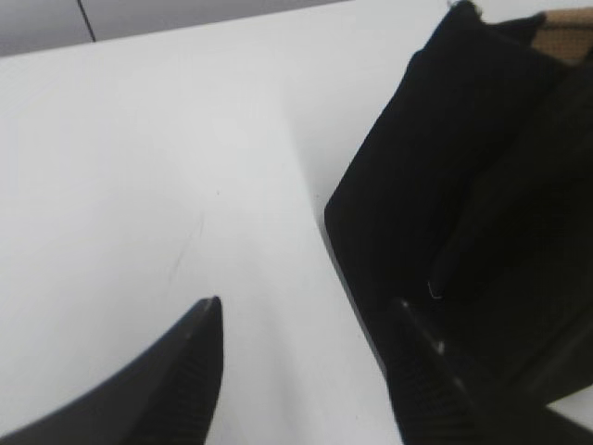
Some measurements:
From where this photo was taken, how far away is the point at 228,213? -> 31.6 centimeters
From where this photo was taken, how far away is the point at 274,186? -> 34.1 centimeters
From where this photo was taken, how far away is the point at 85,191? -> 31.7 centimeters
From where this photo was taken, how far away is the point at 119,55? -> 40.2 centimeters
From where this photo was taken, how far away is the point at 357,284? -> 29.1 centimeters
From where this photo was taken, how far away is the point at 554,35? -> 18.3 centimeters
